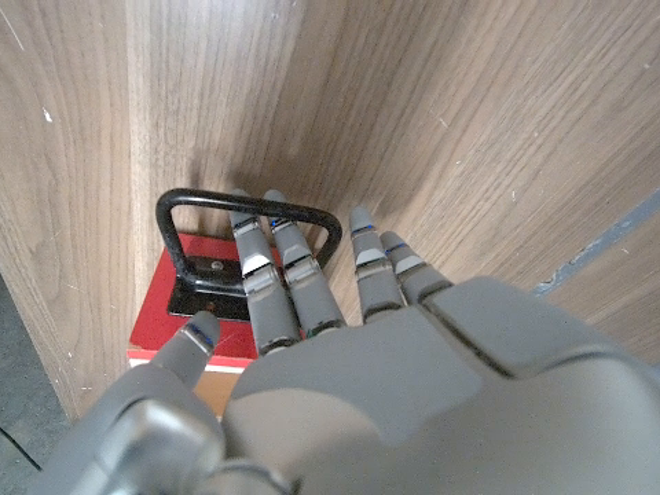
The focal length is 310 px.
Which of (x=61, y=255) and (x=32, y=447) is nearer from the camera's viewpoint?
(x=61, y=255)

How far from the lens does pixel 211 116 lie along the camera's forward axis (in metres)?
0.166

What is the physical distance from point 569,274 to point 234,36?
32.0 cm

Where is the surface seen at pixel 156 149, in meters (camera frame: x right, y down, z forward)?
(-0.105, -0.054, 0.172)

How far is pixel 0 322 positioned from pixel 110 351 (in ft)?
2.738

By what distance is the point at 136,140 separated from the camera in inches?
6.60

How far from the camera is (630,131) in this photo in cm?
21.1

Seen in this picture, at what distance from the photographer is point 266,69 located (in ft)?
0.511

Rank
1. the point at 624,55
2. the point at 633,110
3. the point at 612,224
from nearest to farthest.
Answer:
the point at 624,55 → the point at 633,110 → the point at 612,224

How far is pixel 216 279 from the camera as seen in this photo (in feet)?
0.559

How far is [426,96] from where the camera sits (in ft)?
0.584

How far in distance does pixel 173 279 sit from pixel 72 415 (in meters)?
0.429

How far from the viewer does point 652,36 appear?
0.579ft

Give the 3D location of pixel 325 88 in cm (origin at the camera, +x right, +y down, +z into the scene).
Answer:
(-0.4, -7.8, 16.7)

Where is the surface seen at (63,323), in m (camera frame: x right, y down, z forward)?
(-0.260, 0.068, 0.266)

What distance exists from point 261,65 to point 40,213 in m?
0.181

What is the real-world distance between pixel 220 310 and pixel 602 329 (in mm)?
410

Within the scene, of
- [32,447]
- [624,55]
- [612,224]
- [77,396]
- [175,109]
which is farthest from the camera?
[32,447]

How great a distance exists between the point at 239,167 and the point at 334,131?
61 mm

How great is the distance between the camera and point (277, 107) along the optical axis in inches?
6.64

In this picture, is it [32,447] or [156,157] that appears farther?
[32,447]

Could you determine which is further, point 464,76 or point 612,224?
point 612,224

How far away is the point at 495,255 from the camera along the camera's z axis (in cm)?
27.1
